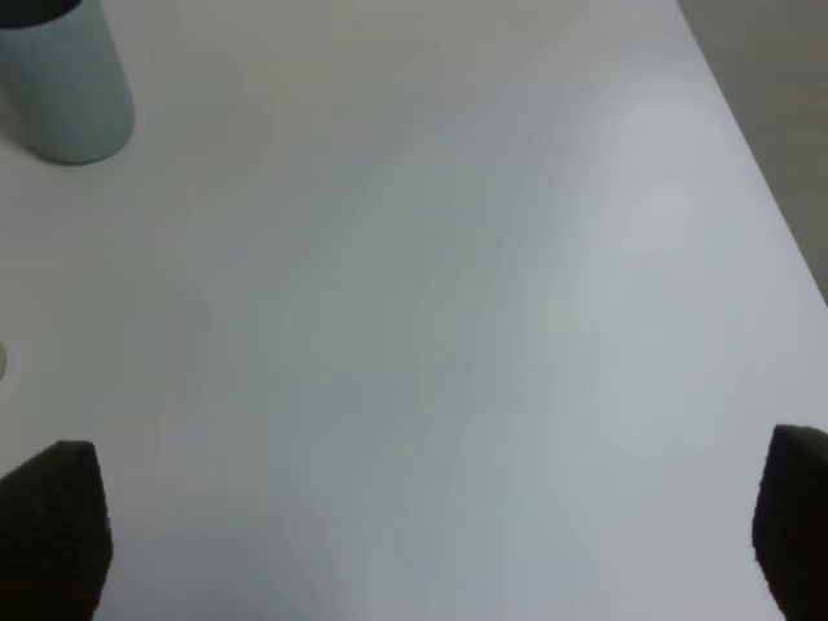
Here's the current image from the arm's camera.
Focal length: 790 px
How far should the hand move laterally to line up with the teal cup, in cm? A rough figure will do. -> Left 18 cm
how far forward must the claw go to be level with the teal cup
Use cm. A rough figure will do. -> Around 36 cm
